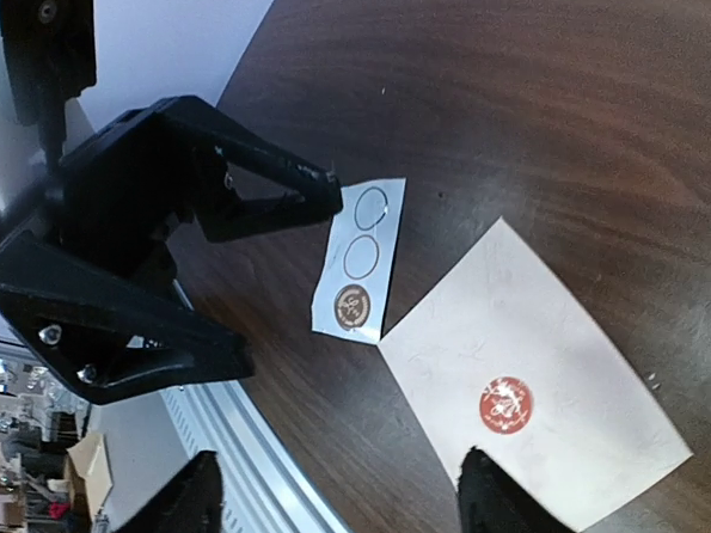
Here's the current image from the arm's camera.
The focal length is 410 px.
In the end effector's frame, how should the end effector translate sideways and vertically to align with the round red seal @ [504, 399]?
Right 86 mm, down 56 mm
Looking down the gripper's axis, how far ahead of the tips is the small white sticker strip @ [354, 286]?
191 mm
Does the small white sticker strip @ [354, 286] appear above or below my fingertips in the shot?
Above
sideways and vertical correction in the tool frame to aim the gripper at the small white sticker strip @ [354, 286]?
Right 12 mm, down 44 mm
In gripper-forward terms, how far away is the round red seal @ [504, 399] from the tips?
82 mm
